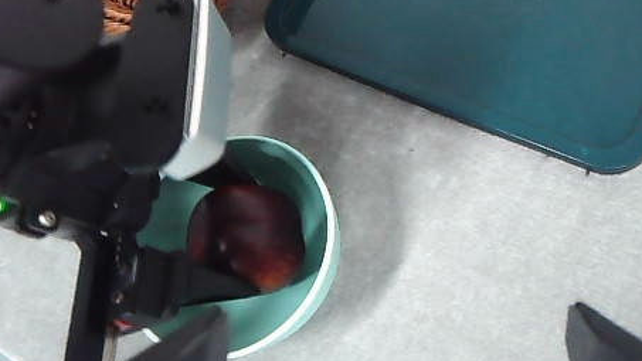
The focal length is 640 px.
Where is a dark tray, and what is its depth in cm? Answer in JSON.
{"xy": [542, 19], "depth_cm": 39.3}
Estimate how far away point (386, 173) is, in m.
0.386
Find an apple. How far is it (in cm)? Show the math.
Location: (245, 234)
Endpoints: (196, 208), (302, 256)
Size in the image = √((302 − 196)² + (256 − 208)²) = 116 px
Actual size ≈ 6.0 cm
Depth = focal length × actual size / size in the image = 640 × 6.0 / 116 = 33.1 cm
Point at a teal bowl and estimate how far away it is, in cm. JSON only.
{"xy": [264, 319], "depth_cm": 35.0}
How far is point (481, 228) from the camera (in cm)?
36.0
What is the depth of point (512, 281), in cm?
34.6
